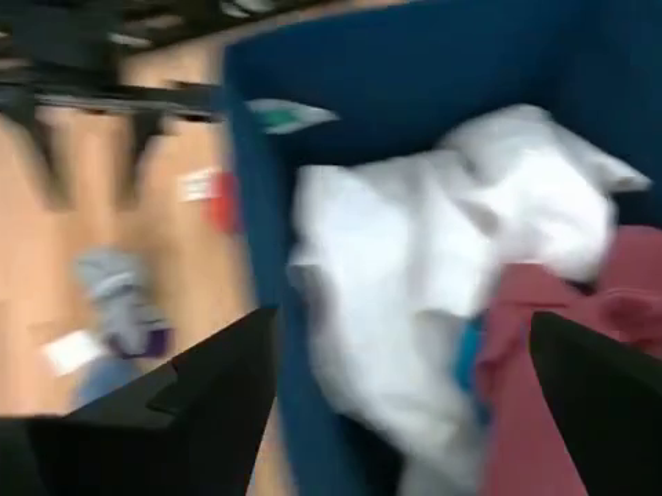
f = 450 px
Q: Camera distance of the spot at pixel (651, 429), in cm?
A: 6.4 centimetres
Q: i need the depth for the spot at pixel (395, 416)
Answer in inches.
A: 10.6 inches
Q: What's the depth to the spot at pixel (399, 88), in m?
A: 0.308 metres
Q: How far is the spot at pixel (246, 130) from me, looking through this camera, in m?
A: 0.278 metres
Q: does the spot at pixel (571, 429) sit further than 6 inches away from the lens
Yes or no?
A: no
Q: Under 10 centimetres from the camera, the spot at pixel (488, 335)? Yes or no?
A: no
